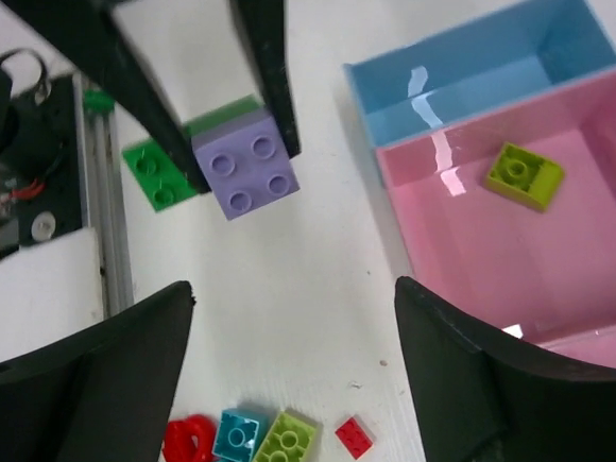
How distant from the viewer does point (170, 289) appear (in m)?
0.133

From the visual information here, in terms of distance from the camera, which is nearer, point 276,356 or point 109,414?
point 109,414

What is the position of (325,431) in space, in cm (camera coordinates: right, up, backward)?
(1.3, -15.2, -31.4)

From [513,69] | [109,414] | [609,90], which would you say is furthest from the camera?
[513,69]

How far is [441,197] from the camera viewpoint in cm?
33.7

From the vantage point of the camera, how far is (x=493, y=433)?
71mm

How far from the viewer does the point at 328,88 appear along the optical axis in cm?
39.5

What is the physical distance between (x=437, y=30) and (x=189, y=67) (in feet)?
0.828

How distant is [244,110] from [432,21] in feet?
0.975

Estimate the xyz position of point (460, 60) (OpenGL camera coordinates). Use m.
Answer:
(0.121, 0.135, -0.331)

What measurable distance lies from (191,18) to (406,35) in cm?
24.0

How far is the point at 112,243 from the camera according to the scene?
0.413 m

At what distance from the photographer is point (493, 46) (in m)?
0.324

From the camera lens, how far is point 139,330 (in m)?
0.102

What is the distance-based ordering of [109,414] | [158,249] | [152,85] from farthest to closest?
[158,249]
[152,85]
[109,414]

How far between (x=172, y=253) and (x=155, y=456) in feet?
0.962

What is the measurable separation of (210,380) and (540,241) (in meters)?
0.282

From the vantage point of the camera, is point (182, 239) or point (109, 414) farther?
point (182, 239)

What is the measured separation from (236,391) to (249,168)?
243 mm

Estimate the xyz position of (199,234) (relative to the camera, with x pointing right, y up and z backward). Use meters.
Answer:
(-0.101, -0.003, -0.389)

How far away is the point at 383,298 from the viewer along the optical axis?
330 millimetres

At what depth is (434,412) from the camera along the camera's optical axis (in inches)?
4.10

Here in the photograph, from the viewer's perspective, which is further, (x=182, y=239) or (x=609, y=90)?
(x=182, y=239)
